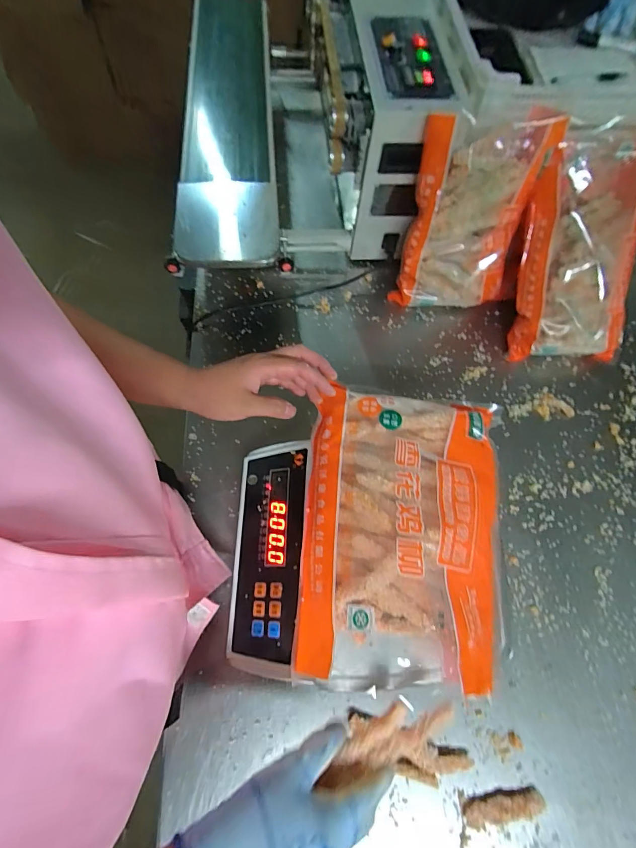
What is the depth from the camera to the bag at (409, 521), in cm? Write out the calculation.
Edges: (395, 395), (395, 687)
Actual span across the view: about 32.0 cm
Apparent span = 687 - 395 = 292 px
Focal length: about 380 px
Distance from the camera = focal length * actual span / apparent span = 380 * 32.0 / 292 = 41.6 cm
